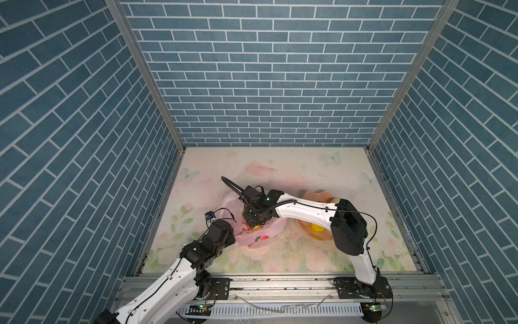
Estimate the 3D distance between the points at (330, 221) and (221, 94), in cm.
80.3
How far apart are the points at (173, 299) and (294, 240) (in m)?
0.495
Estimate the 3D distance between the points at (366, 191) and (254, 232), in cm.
63.9
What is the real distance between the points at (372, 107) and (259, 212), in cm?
85.5
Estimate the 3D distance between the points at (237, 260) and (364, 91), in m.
0.987
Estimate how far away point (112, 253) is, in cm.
71.5
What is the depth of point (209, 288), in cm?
68.7
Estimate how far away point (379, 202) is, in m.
1.012
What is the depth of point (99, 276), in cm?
66.1
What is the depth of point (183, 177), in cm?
109.0
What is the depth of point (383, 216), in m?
0.953
